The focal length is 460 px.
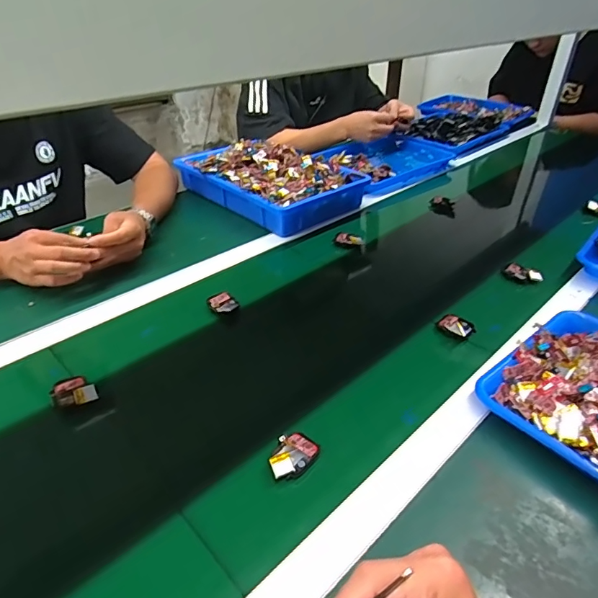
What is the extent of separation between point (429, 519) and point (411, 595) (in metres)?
0.15

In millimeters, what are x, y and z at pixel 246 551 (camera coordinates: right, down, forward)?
(-44, 213, 392)

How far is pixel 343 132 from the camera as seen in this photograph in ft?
3.79

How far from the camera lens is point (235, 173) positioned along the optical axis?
0.91 meters

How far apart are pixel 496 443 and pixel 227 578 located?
28.9 cm

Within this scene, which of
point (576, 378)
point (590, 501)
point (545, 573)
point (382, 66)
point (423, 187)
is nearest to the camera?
point (545, 573)

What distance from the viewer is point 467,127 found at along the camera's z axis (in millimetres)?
1303

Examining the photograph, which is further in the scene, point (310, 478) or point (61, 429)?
point (61, 429)

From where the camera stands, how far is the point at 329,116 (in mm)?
1389

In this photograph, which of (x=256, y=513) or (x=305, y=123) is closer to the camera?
(x=256, y=513)

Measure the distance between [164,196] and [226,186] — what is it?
4.63 inches

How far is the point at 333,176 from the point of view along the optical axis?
3.020 ft

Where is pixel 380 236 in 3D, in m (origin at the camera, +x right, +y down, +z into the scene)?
(0.490, -0.373, 2.779)

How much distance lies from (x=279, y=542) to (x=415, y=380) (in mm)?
261

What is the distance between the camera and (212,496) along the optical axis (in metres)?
0.44

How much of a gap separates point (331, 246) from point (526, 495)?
49.5cm

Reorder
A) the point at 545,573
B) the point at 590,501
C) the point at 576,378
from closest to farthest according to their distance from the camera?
the point at 545,573 < the point at 590,501 < the point at 576,378

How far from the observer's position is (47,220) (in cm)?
91.1

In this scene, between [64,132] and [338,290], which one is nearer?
[64,132]

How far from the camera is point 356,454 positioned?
465 millimetres

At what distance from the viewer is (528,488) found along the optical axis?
0.44m

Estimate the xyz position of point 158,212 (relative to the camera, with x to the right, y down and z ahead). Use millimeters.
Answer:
(-253, -157, 838)

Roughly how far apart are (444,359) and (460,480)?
0.19 metres
